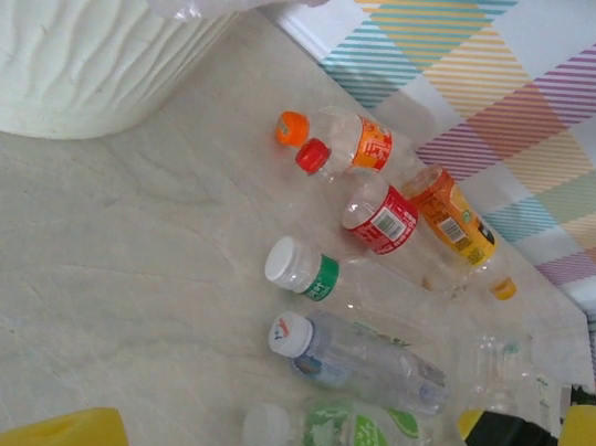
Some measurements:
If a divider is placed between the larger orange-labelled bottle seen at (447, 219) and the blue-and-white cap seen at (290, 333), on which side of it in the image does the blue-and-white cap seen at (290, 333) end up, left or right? Left
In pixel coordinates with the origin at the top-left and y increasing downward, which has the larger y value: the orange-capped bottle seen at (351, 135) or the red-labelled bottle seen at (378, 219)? The red-labelled bottle
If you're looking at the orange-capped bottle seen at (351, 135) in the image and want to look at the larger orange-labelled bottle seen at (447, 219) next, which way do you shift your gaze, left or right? Right
